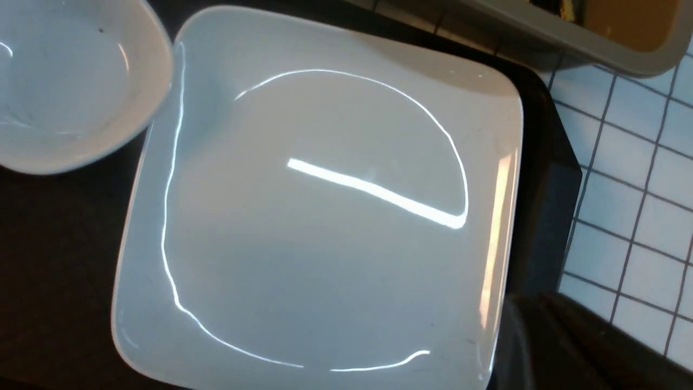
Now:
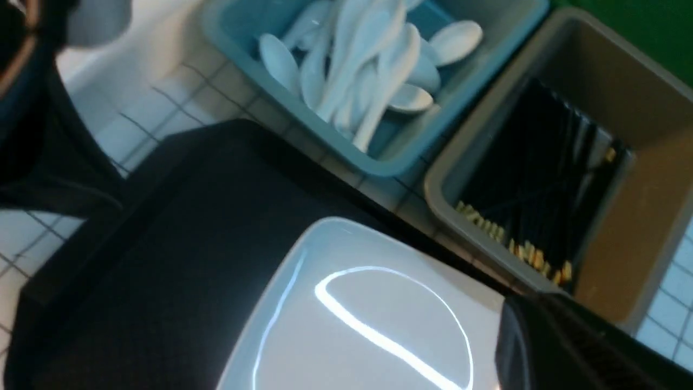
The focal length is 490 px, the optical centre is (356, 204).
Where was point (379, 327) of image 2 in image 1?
[324, 150]
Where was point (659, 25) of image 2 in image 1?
out of view
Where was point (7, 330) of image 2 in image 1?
out of view
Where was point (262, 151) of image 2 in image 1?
out of view
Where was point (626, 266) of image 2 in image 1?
out of view
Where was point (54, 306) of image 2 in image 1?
out of view
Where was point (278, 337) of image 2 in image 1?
[187, 195]
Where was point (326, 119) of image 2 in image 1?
out of view
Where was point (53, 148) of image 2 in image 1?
out of view
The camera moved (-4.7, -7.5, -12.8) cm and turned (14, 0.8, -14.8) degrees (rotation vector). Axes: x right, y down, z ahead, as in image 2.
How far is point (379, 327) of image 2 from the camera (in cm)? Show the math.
Same point in image 1: (324, 150)
Lens distortion: small
Without the rotation = (324, 150) rotated by (-14, -0.8, 14.8) degrees = (317, 262)
Disparity in y = 262 − 327 = -65 px
Pixels from centre = 262 − 204 = 58 px
Depth = (focal length × move down − pixels from centre × move ahead) / disparity = (490 × (-7.5) − 58 × (-12.8)) / (-65) = (-3675 − (-742.4)) / (-65) = -2932.6 / (-65) = 45.1 cm
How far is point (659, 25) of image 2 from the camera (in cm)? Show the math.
Same point in image 1: out of view, so can't triangulate
Depth by eye ≈ 49.4 cm
